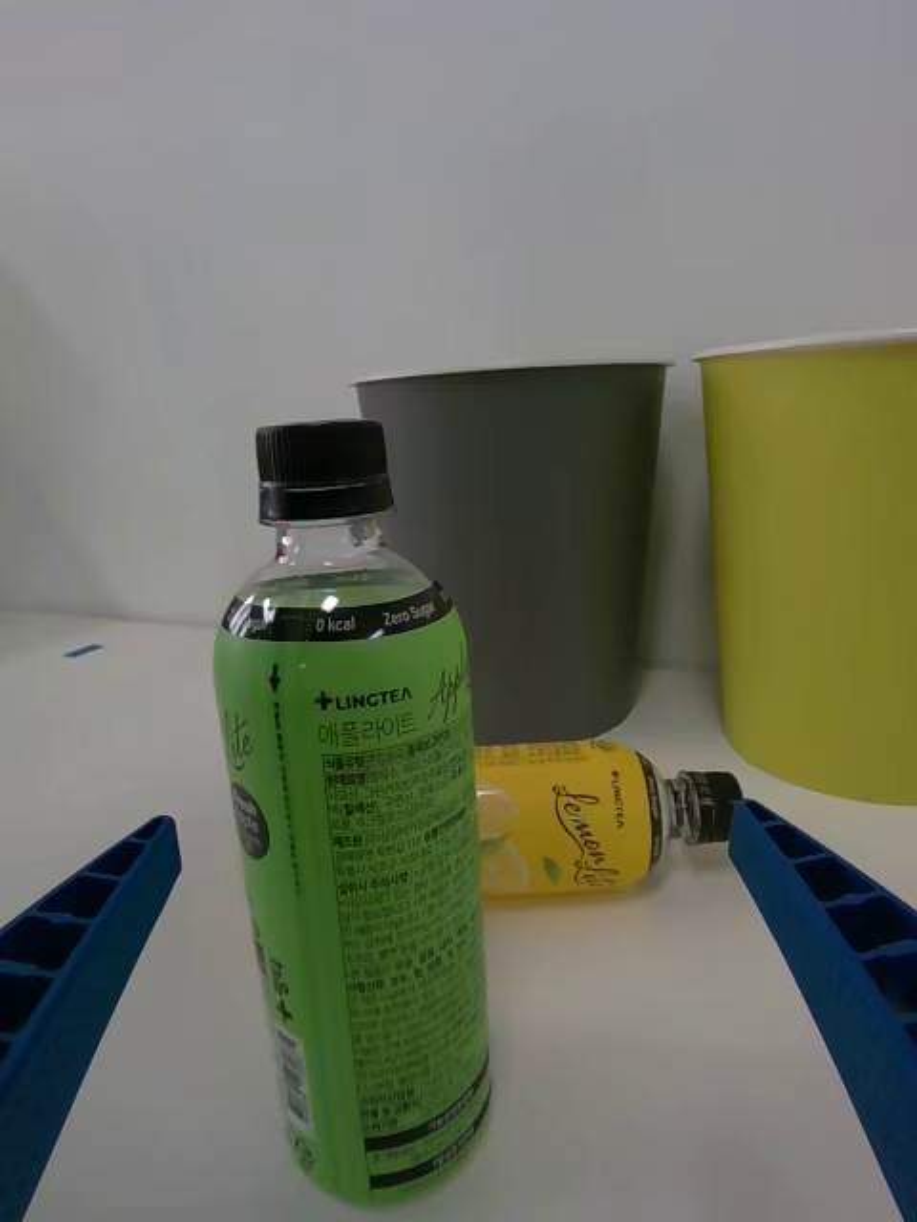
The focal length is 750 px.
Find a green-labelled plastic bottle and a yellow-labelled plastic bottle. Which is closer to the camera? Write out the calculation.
Green-labelled plastic bottle: pixel (356, 842), depth ≈ 16.9 cm
Yellow-labelled plastic bottle: pixel (574, 818), depth ≈ 30.3 cm
Depths: 16.9 < 30.3
Answer: green-labelled plastic bottle
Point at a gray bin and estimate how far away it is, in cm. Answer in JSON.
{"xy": [520, 545], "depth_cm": 42.5}
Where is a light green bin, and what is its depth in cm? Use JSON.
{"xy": [814, 564], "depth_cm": 36.5}
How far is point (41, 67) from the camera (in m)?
0.659
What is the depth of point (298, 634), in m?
0.160
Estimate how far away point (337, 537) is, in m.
0.168
